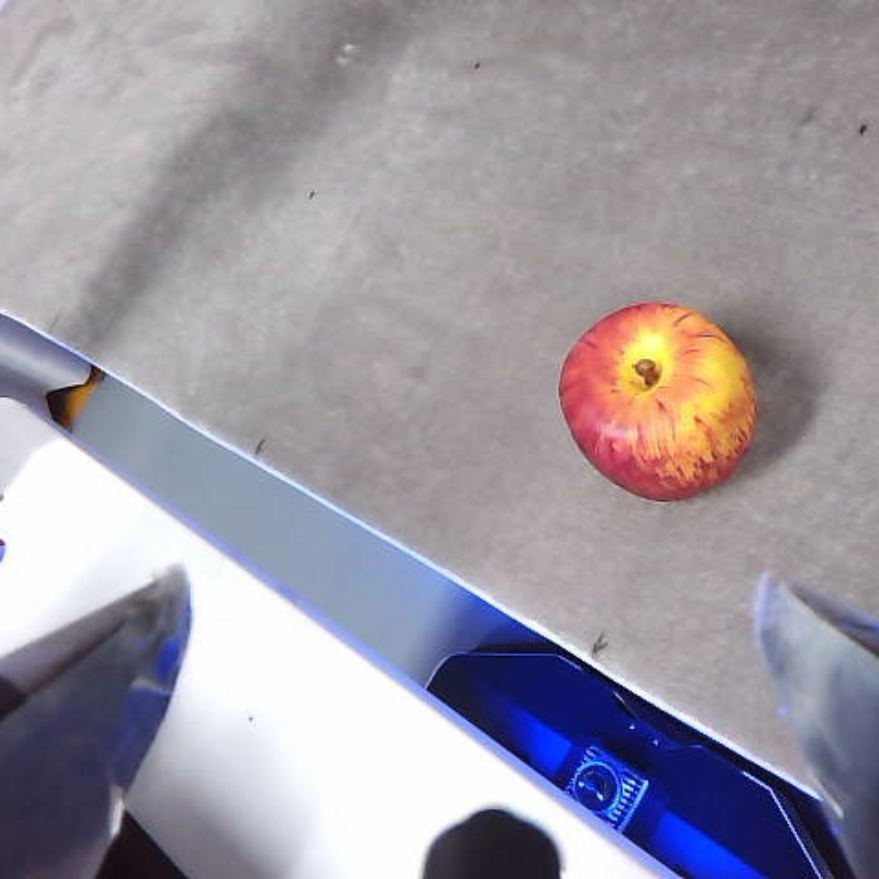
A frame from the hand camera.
Input: Teleop here, how wide is the apple so I can set the jaws? Use meters. Number only.
Output: 0.076
Input: Depth estimate for the apple, please. Use meters. Number only.
Output: 0.290
